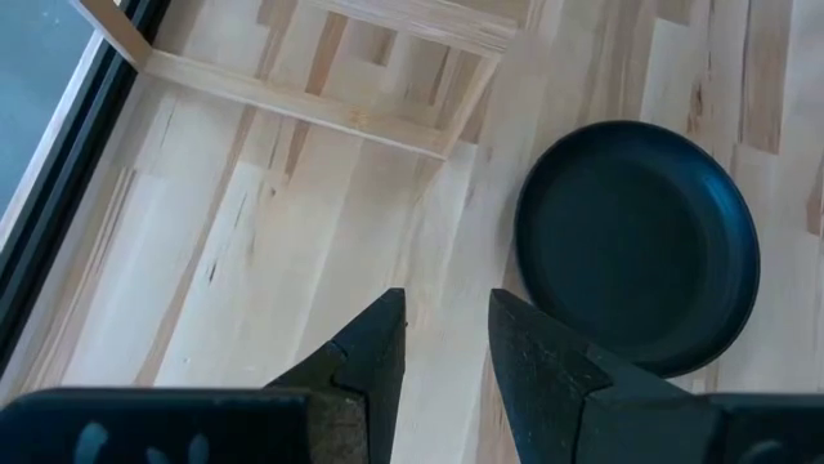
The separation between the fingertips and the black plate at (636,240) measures 28.3 cm.
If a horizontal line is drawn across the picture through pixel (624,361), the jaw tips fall above it.
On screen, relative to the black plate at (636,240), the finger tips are lower.
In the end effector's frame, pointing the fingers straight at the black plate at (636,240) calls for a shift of 16.9 cm right and 6.3 cm down.
